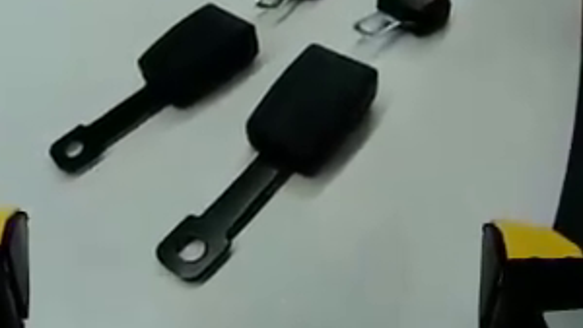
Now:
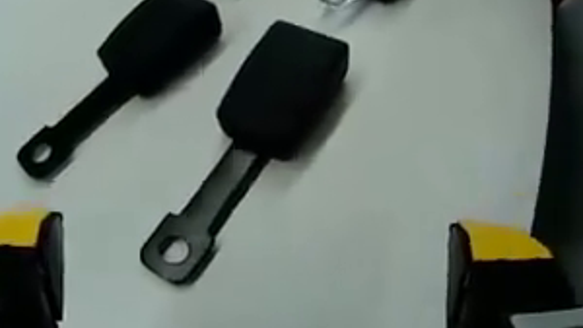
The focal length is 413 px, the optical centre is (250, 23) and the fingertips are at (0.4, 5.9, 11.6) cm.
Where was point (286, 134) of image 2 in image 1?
[311, 151]
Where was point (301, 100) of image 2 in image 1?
[329, 120]
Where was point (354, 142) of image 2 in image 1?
[379, 162]
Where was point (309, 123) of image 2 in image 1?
[334, 142]
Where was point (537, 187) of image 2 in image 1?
[556, 209]
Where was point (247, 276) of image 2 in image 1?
[264, 277]
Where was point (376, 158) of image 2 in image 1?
[397, 178]
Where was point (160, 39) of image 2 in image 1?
[198, 55]
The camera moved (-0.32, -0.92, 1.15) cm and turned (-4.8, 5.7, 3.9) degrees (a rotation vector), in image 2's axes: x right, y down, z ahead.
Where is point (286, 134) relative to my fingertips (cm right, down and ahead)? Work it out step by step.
In image 1: (311, 151)
Lens distortion: small
With the camera's turn undone = (311, 151) rotated by (4.8, -5.7, -3.9) degrees = (276, 110)
Parallax in y = 110 − 134 = -24 px
Pixels from centre = 110 − 23 = 87 px
Depth = (focal length × move down − pixels from centre × move ahead) ÷ parallax = (413 × (-0.92) − 87 × 1.15) ÷ (-24) = (-379.96 − 100.05) ÷ (-24) = -480.01 ÷ (-24) = 20.0 cm
Right of the camera ≈ 1.8 cm
Down from the camera ≈ 5.6 cm
From the fingertips = (right, down, depth) − fingertips = (1.8, 5.6, 20.0) − (0.4, 5.9, 11.6) = (1.4, -0.3, 8.4) cm
Between the fingers? no
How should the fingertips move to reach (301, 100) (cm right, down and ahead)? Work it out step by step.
In image 1: (329, 120)
Lens distortion: small
With the camera's turn undone = (329, 120) rotated by (4.8, -5.7, -3.9) degrees = (291, 79)
Parallax in y = 79 − 100 = -21 px
Pixels from centre = 79 − 23 = 56 px
Depth = (focal length × move down − pixels from centre × move ahead) ÷ parallax = (413 × (-0.92) − 56 × 1.15) ÷ (-21) = (-379.96 − 64.4) ÷ (-21) = -444.36 ÷ (-21) = 21.2 cm
Right of the camera = (x − centre x) × depth ÷ focal length = (301 − 250) × 21.2 ÷ 413 = 2.6 cm
Down from the camera = (y − centre y) × depth ÷ focal length = (100 − 23) × 21.2 ÷ 413 = 4.0 cm
From the fingertips = (right, down, depth) − fingertips = (2.6, 4.0, 21.2) − (0.4, 5.9, 11.6) = (2.2, -1.9, 9.6) cm
Between the fingers? no
